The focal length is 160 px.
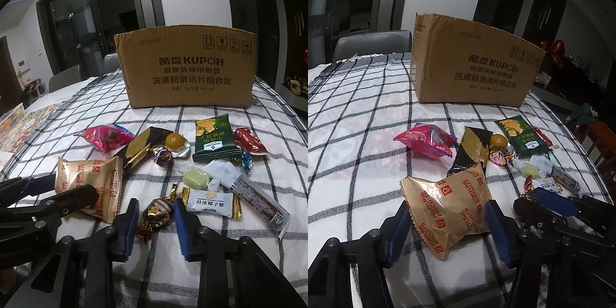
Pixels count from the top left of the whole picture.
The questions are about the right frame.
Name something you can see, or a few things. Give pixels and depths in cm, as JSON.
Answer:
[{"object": "black-and-gold packet", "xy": [473, 150], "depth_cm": 17.8}, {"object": "pink packet", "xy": [426, 141], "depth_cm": 14.2}, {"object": "checked tablecloth", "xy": [333, 149], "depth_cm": 14.3}]

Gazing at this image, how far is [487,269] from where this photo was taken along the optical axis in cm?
10.4

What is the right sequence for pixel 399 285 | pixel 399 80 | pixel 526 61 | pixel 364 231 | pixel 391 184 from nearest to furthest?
pixel 399 285 < pixel 364 231 < pixel 391 184 < pixel 526 61 < pixel 399 80

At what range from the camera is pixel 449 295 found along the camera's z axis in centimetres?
8.2

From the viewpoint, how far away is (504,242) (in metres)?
0.070

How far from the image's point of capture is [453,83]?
0.235 m

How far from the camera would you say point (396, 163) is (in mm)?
155

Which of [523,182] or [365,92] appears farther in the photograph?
[365,92]

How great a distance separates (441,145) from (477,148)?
0.052 metres

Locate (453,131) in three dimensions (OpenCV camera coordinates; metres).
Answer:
(-0.011, -0.031, 0.214)

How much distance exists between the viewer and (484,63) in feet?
0.724

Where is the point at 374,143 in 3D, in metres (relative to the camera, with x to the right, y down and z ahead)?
(-0.105, -0.014, 0.166)

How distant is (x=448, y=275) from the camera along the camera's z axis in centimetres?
9.4

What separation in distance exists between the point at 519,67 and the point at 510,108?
97 millimetres

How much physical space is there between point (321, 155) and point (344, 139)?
0.127 ft

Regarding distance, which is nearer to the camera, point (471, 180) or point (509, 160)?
point (471, 180)

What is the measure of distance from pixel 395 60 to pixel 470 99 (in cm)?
35.8

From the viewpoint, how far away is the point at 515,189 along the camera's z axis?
0.172m
